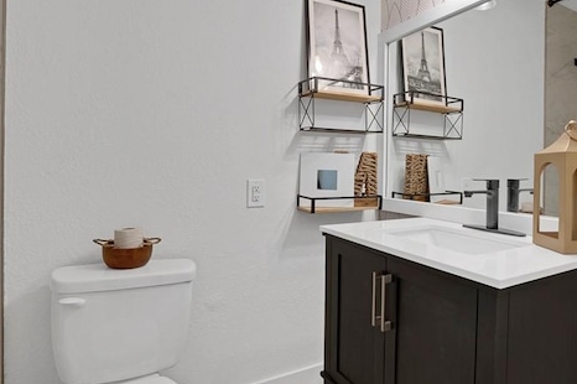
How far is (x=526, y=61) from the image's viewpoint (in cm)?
135

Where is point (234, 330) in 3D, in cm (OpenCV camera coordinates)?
(-23, 61, 187)

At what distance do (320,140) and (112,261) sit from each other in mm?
1044

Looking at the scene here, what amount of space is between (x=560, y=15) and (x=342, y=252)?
3.63 feet

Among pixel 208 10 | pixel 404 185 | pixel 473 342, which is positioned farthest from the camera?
pixel 404 185

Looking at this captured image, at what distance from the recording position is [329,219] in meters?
2.08

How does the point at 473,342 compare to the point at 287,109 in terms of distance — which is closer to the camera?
the point at 473,342

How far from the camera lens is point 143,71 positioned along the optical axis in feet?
5.35

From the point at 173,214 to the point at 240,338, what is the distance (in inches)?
25.3

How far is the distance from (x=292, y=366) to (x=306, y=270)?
1.50 ft

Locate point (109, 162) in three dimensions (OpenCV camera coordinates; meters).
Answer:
(-0.68, -0.12, 1.61)

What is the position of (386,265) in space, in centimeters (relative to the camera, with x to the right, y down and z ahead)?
(31, 23, 124)

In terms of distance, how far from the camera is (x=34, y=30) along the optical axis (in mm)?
1476

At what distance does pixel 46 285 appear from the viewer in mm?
1550

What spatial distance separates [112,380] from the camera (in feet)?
4.74

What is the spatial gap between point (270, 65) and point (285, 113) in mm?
232

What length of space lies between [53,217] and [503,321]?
59.0 inches

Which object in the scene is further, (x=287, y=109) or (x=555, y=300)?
(x=287, y=109)

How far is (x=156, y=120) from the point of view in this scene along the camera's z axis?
1667 millimetres

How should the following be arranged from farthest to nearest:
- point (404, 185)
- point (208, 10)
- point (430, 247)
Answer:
point (404, 185), point (208, 10), point (430, 247)

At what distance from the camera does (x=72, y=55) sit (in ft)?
5.02

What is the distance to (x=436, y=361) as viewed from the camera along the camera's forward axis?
3.50 feet

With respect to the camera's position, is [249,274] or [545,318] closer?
[545,318]
